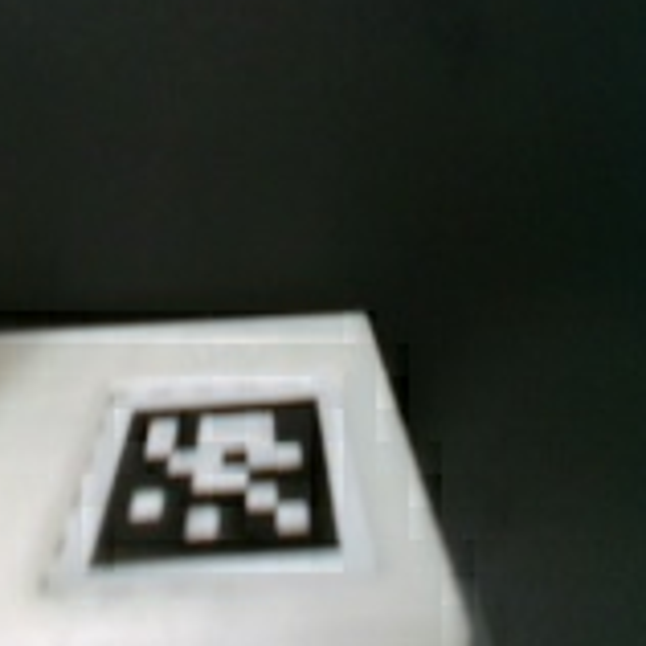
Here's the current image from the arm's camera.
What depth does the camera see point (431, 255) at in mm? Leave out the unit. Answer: 95
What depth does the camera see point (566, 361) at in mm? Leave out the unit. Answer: 100
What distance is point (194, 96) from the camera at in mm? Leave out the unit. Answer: 88
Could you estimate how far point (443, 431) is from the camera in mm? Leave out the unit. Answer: 100
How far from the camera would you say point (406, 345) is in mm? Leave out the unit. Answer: 97
